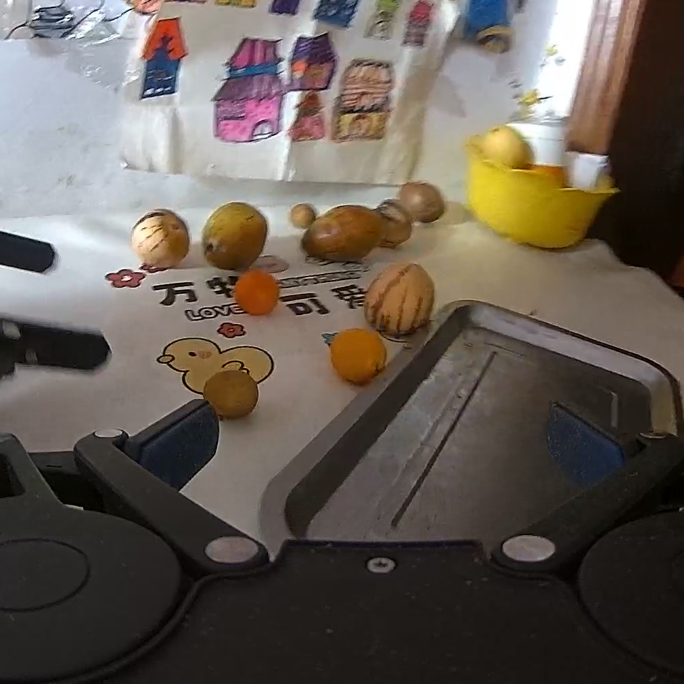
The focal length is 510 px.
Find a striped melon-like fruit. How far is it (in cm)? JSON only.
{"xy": [400, 298], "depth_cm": 35.7}
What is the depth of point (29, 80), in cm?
35.3
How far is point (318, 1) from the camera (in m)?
0.470
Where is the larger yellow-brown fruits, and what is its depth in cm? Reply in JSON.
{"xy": [235, 234], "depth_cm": 38.3}
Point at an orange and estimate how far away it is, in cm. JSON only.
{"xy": [357, 355], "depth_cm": 30.6}
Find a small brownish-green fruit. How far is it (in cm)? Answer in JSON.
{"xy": [231, 394], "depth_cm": 25.3}
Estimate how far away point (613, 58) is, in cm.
61.4
